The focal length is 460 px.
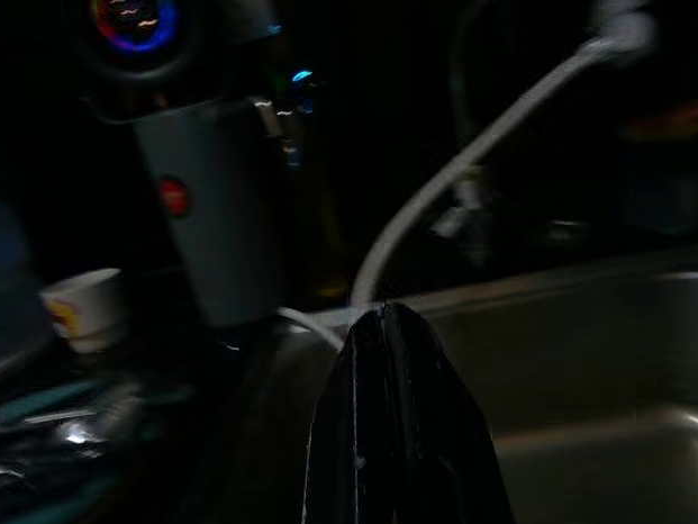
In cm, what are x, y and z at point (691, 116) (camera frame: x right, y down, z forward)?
(36.0, -15.3, 47.0)

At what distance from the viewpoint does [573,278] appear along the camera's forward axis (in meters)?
0.52

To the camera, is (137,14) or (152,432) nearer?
(152,432)

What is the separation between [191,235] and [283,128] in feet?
0.53

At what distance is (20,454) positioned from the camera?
28.6 cm

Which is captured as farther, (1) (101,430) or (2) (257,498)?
(2) (257,498)

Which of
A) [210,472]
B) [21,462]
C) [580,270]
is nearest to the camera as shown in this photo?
[21,462]

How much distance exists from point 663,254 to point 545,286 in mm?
138

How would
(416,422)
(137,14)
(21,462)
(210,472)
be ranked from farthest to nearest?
(137,14) → (210,472) → (21,462) → (416,422)

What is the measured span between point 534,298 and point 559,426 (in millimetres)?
161

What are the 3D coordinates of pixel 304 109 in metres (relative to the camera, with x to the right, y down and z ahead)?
(-0.053, -0.179, 0.526)

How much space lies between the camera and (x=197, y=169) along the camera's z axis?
0.47m

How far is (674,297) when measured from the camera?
0.50 metres

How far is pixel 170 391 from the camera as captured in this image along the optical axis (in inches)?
13.00

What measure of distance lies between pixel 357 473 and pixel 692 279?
1.853 ft

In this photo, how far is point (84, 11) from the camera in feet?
1.47

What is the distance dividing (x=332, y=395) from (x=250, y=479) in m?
0.34

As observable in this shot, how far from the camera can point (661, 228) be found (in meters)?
0.53

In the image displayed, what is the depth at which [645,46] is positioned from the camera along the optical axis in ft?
1.27

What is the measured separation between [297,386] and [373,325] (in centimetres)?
42.7

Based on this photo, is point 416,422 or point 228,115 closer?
point 416,422

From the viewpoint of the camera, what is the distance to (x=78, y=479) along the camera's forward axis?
10.28 inches

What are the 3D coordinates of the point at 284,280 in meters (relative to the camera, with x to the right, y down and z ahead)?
(-0.079, 0.022, 0.557)
